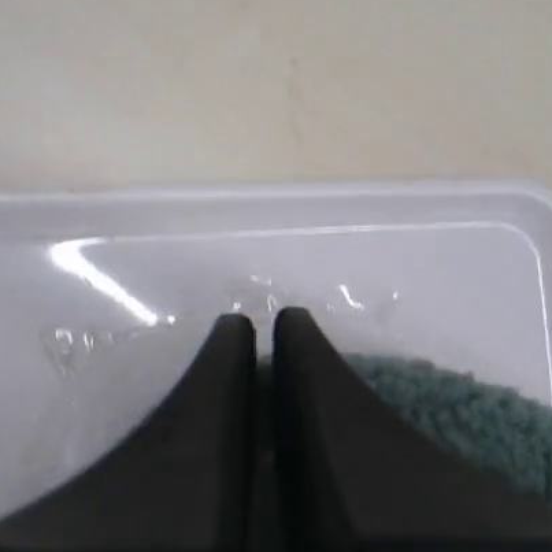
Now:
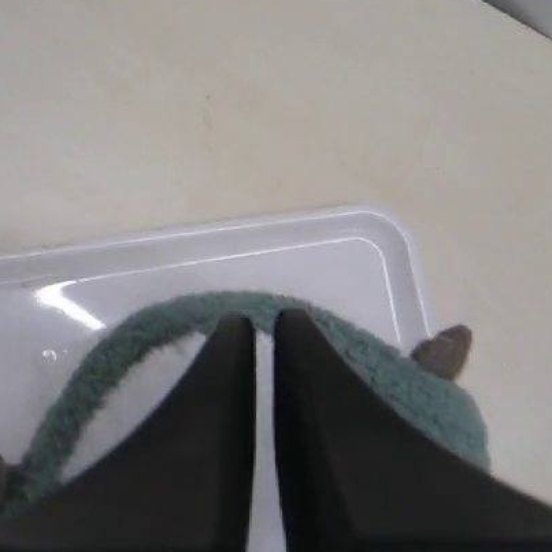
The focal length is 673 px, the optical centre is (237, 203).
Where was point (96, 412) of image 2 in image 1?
hidden
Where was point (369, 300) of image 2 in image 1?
[521, 324]
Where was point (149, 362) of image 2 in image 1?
hidden
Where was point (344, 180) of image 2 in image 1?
[486, 152]
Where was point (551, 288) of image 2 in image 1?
out of view
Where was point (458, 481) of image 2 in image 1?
on the gripper
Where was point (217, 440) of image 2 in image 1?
on the gripper
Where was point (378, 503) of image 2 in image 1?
on the gripper
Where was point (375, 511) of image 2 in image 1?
on the gripper
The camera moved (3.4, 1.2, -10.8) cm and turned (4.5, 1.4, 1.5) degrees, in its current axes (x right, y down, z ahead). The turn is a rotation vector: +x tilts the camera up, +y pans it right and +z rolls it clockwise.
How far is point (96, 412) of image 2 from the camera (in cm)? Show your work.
Same point in image 1: hidden, so can't triangulate
Estimated depth ≈ 35.6 cm
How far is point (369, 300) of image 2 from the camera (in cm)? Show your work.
Same point in image 1: (521, 324)
Lens distortion: small
With the camera's turn undone = (521, 324) rotated by (-4.5, -1.4, -1.5) degrees = (510, 371)
Disparity in x = 510 - 369 = 141 px
Pixels from centre = 510 - 237 = 273 px
Depth = (focal length × move right - pixels from centre × move ahead) / disparity = (673 × 3.4 - 273 × (-10.8)) / 141 = (2288.2 - (-2948.4)) / 141 = 5236.6 / 141 = 37.1 cm
